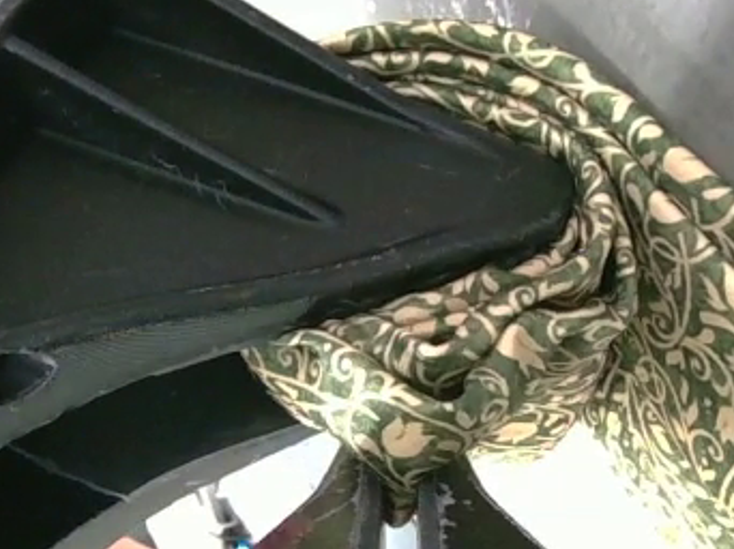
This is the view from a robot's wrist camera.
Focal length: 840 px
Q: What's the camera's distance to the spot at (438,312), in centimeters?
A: That's 11.1 centimeters.
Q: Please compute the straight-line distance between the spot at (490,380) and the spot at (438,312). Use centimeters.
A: It's about 1.1 centimeters.
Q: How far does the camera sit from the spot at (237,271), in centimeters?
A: Roughly 10.8 centimeters from the viewpoint.
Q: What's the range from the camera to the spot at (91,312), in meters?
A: It's about 0.100 meters away.
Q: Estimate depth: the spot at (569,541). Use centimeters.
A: That's 18.7 centimeters.
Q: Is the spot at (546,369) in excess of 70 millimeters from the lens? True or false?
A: True.
